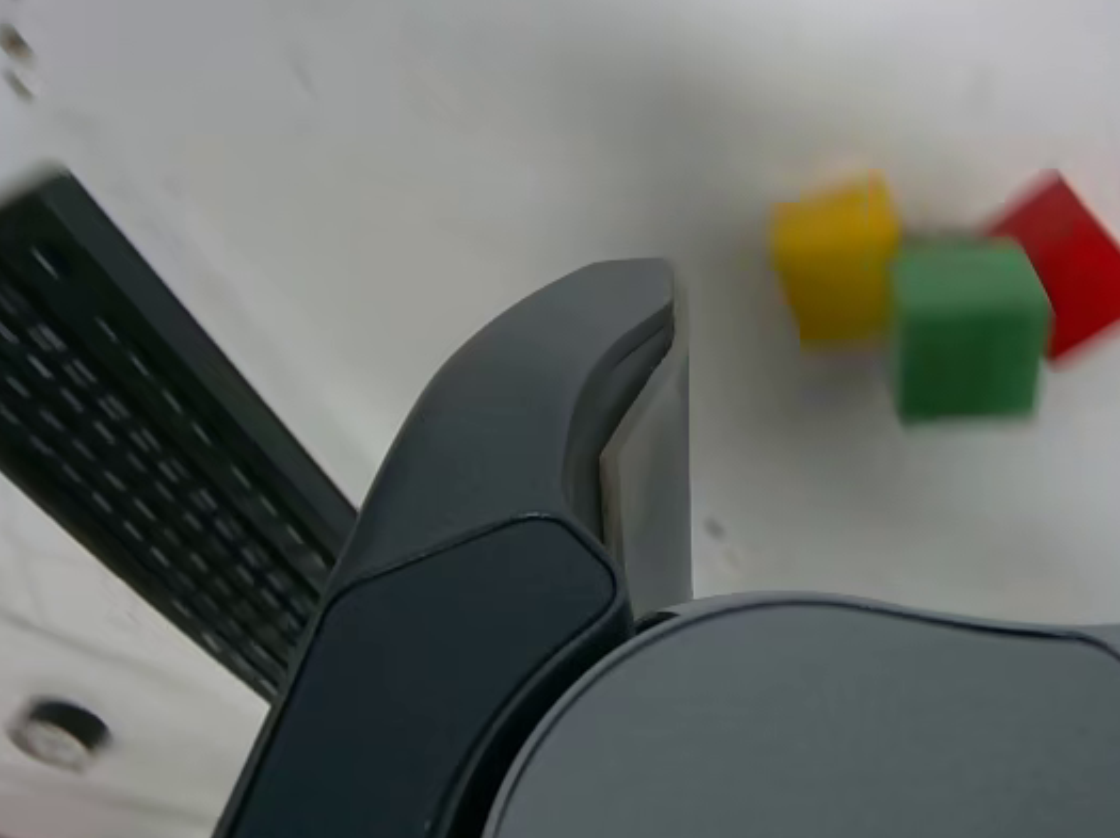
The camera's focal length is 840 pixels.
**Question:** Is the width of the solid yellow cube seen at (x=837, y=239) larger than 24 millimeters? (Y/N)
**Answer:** Y

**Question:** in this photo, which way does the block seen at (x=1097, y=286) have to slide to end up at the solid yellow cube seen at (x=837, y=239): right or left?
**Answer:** left

